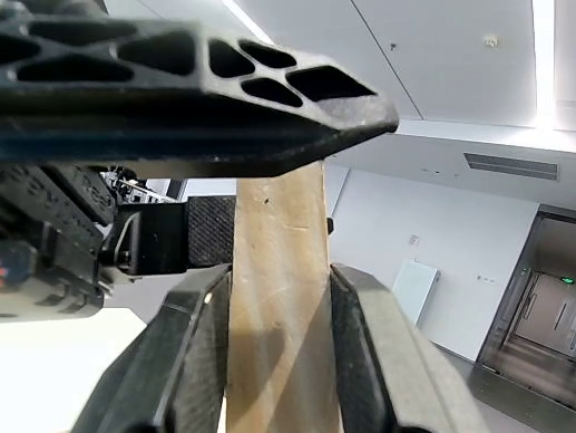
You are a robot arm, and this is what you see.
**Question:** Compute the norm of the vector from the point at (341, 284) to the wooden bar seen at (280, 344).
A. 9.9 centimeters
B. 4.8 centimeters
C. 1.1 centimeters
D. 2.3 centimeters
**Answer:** D.

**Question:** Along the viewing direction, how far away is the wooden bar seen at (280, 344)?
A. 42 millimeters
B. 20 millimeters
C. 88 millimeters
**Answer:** C.

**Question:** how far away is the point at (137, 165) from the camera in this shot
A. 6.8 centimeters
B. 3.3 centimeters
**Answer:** A.

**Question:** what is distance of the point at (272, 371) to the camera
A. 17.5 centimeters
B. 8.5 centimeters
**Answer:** B.

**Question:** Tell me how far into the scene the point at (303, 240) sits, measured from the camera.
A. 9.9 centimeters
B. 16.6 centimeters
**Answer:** A.

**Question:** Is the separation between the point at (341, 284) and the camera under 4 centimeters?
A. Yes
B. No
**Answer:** B.

